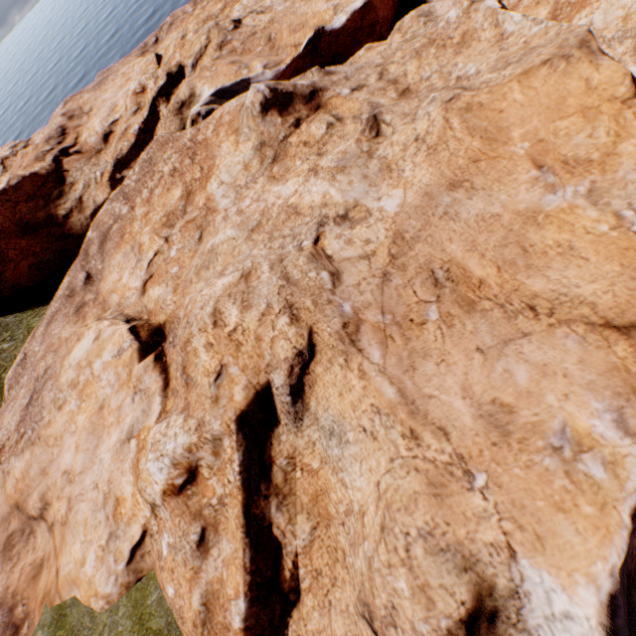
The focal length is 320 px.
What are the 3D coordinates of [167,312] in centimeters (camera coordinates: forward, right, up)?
(1986, -940, 34)

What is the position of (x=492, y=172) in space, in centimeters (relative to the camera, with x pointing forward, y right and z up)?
(1345, 737, 616)

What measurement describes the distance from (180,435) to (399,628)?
1012 centimetres

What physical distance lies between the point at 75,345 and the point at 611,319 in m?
27.5

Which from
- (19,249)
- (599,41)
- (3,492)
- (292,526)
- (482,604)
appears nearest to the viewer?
(482,604)

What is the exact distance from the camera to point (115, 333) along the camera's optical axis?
63.5 ft

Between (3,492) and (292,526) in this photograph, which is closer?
(292,526)

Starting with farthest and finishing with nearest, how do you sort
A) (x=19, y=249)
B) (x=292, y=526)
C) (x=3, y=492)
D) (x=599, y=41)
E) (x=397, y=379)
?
(x=19, y=249)
(x=599, y=41)
(x=3, y=492)
(x=292, y=526)
(x=397, y=379)

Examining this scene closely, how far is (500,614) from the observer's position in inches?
317

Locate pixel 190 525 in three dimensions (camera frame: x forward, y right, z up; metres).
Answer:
(12.82, -5.15, -8.35)

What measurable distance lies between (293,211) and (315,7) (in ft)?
97.8

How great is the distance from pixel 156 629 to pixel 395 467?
11.8m

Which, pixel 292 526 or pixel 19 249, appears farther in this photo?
pixel 19 249

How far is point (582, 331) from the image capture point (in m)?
10.5

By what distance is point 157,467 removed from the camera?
43.9ft

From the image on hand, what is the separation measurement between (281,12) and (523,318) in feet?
142

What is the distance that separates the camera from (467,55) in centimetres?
1861

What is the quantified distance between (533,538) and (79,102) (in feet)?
211

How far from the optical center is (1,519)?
16.5 meters

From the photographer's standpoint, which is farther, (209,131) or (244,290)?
(209,131)

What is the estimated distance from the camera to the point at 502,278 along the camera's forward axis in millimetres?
12227

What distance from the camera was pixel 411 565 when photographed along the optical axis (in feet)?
28.5

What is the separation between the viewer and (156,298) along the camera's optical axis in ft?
68.5
